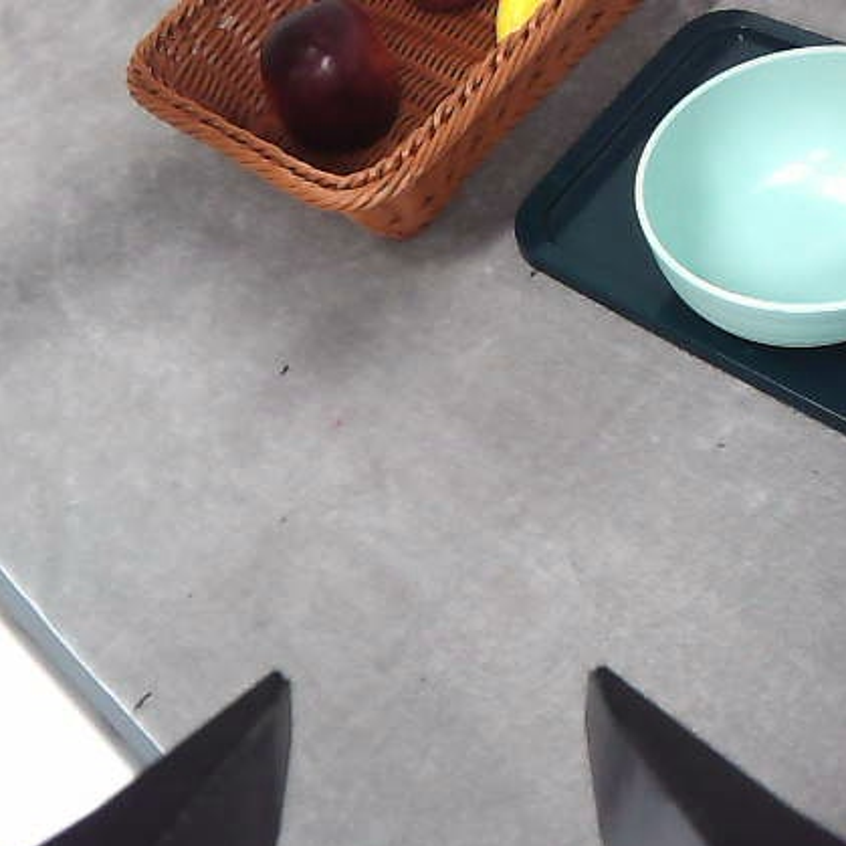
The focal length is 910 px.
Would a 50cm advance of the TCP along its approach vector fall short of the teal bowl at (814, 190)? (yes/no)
no
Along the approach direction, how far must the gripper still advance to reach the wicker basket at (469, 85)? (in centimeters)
31.3
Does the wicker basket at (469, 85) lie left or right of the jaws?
right
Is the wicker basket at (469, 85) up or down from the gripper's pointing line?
up
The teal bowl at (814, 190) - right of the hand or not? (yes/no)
yes
